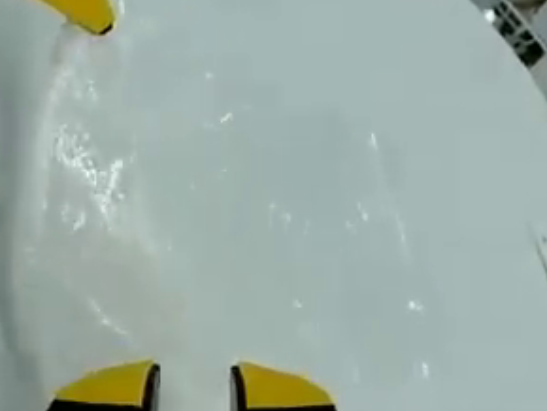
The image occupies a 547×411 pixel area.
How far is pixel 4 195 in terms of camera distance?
0.14 m

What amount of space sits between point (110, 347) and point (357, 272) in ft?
0.46

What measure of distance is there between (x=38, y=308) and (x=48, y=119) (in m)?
0.10

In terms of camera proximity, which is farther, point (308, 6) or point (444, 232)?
point (308, 6)

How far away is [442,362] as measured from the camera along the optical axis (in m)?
0.23

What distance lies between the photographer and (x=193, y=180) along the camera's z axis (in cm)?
19.7

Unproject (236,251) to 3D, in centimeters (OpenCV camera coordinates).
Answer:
(-1.7, 2.2, 19.0)

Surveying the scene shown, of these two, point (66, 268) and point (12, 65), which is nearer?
point (66, 268)

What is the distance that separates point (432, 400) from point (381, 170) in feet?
0.53

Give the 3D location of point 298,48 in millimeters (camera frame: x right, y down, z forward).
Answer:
(24, -128, 309)

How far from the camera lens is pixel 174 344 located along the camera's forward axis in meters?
0.15

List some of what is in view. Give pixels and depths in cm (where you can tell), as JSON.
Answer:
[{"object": "white table", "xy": [381, 10], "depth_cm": 46.8}, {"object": "clear plastic zip bag", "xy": [208, 189]}]

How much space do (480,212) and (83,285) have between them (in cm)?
32.8

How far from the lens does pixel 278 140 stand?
9.49 inches

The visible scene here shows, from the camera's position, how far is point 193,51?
245 millimetres

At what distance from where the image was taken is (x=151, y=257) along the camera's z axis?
16.7cm

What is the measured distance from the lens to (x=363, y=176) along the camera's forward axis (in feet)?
0.87

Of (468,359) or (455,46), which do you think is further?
(455,46)
